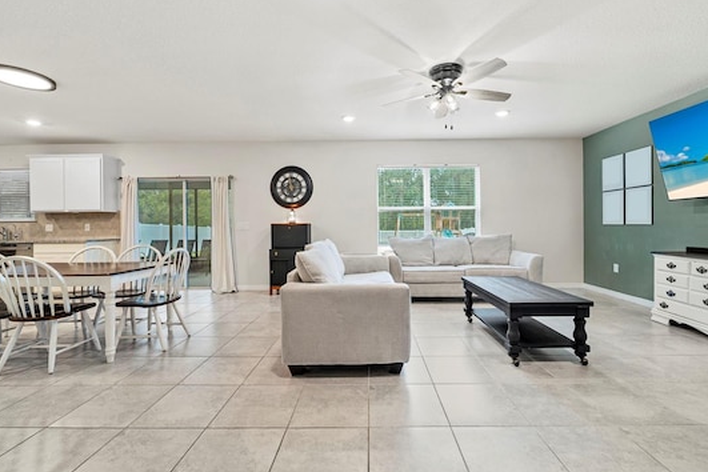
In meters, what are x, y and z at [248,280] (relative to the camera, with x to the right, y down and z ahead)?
(-1.84, 0.78, 6.23)

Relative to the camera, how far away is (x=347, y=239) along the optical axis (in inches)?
242

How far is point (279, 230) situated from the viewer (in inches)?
224

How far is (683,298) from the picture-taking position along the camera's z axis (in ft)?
11.0

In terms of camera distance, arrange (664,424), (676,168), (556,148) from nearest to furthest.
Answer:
(664,424)
(676,168)
(556,148)

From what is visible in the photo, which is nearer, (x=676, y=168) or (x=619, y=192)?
(x=676, y=168)

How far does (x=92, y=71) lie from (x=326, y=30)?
2.35 m

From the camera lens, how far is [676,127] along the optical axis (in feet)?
11.9

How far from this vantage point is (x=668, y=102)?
4.10 meters

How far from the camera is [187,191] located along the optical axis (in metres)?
6.19

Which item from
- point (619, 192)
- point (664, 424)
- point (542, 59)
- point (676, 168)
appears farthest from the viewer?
point (619, 192)

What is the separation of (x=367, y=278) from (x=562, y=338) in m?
2.19

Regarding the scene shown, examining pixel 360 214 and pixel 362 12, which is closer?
pixel 362 12

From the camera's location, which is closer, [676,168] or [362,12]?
[362,12]

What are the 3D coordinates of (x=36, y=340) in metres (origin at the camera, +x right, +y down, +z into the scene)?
(-2.98, 0.98, 3.42)

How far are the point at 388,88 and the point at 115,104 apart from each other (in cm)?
325

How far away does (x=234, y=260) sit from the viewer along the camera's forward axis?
6.17 meters

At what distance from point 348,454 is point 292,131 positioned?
4693 millimetres

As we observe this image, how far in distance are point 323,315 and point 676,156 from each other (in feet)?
13.6

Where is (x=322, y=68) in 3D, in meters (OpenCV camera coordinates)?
(-0.29, -1.55, 3.26)

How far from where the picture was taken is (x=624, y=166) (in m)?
4.86

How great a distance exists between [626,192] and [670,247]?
3.36 feet

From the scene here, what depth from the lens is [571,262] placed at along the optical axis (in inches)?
233
